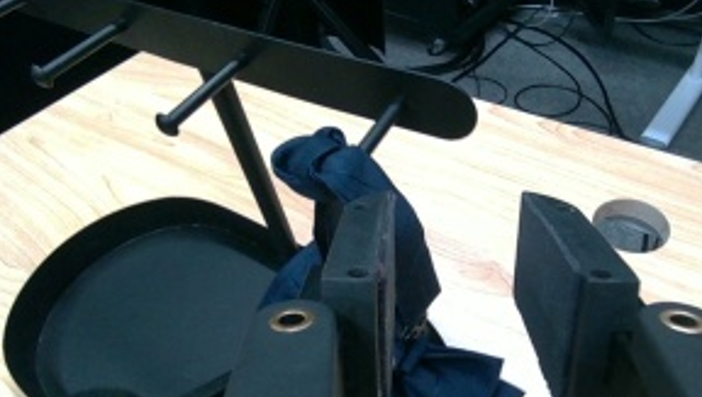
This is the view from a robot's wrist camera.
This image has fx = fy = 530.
Q: How far from the camera would you say pixel column 415, row 264 is in centimetres? A rough figure will do. Number only.
A: 17
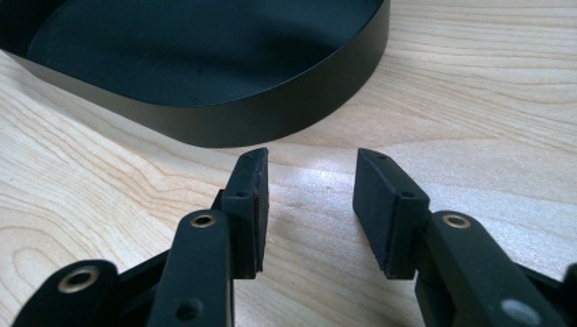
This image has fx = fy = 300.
Q: How far from the camera would you say pixel column 467, row 25 is in centimetres? A rough figure will do. Number only.
A: 14
